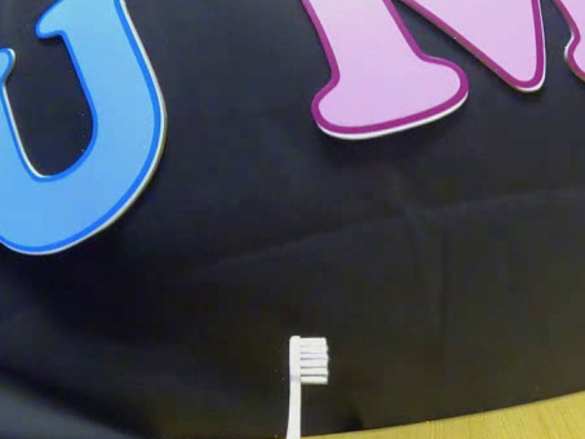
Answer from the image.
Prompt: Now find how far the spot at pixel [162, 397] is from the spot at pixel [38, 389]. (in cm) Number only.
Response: 19.9

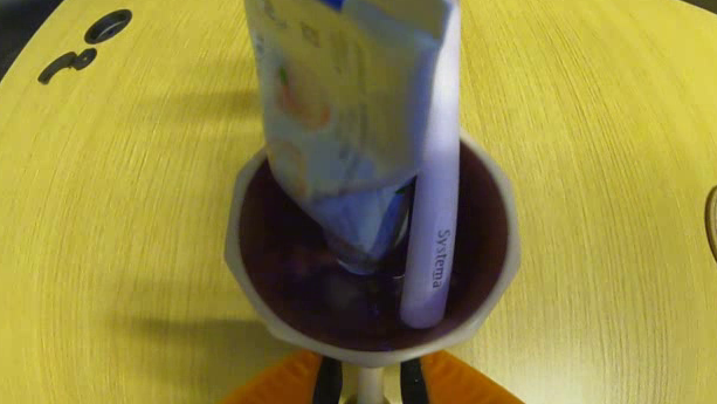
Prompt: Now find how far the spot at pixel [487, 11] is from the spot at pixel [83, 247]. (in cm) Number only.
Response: 35.8

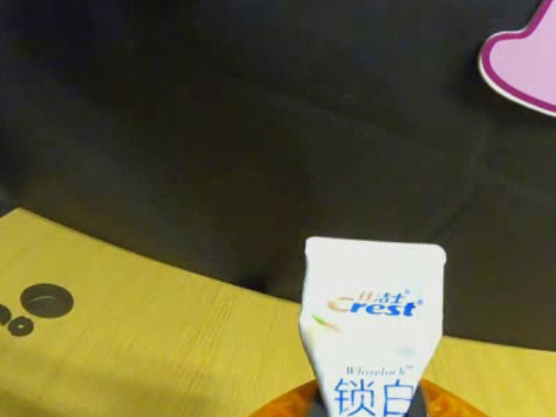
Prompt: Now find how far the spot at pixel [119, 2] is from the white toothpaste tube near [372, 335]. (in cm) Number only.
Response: 32.0

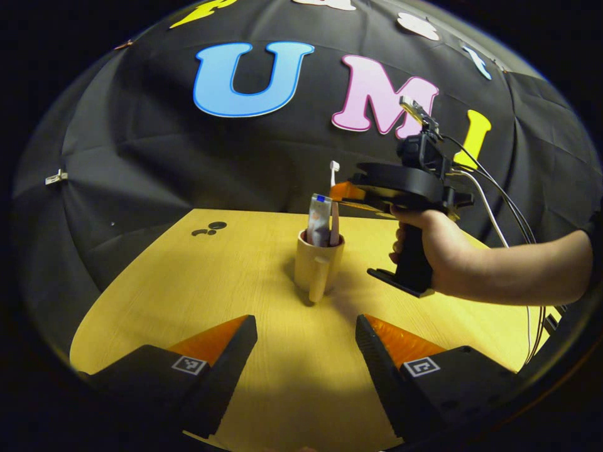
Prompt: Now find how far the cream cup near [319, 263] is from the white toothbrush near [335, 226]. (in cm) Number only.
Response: 8.1

